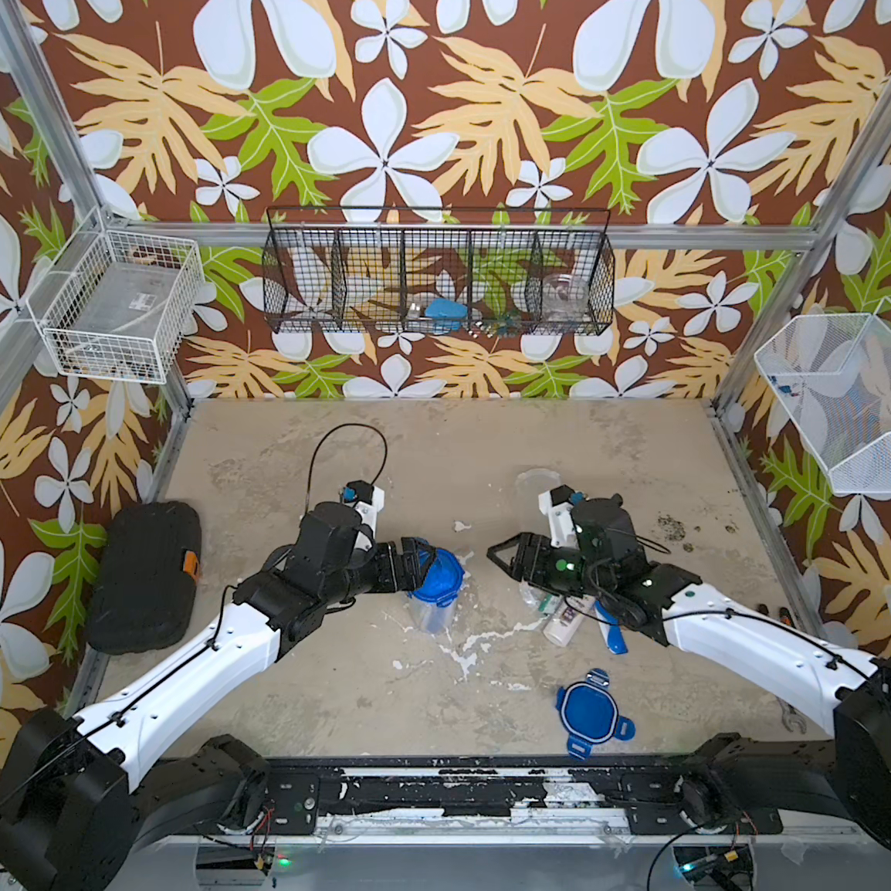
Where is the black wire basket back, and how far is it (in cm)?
(367, 269), 101.6 cm
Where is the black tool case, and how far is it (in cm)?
(147, 575), 90.0 cm
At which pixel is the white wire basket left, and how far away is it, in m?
(115, 305), 0.868 m
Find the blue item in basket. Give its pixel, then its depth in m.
(446, 311), 0.960 m
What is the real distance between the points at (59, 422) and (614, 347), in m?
1.007
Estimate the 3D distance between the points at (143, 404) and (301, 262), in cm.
44.7
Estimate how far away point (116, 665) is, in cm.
87.6
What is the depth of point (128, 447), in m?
1.073
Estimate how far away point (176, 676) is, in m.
0.485
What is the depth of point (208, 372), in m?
1.217
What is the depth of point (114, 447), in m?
1.007
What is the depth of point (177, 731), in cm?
47.7
